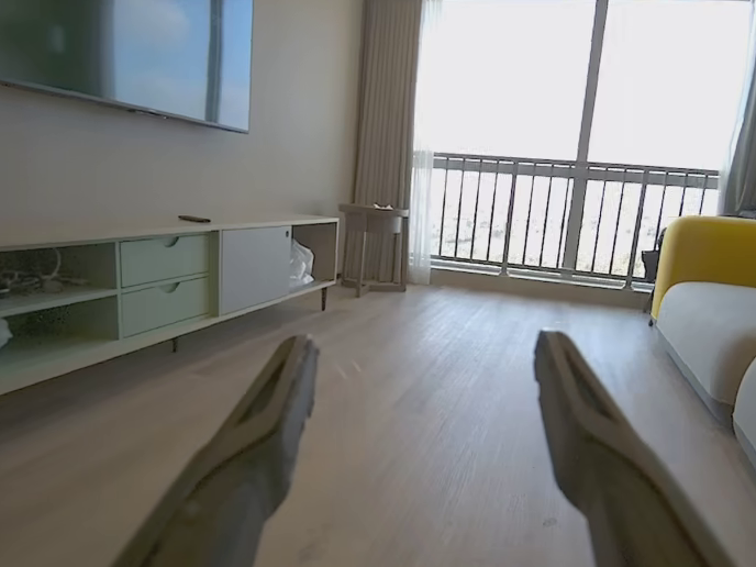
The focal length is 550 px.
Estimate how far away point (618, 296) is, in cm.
332.9
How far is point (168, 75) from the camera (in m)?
1.94
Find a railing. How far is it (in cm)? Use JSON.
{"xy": [512, 202], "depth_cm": 366.8}
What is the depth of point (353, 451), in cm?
138.5
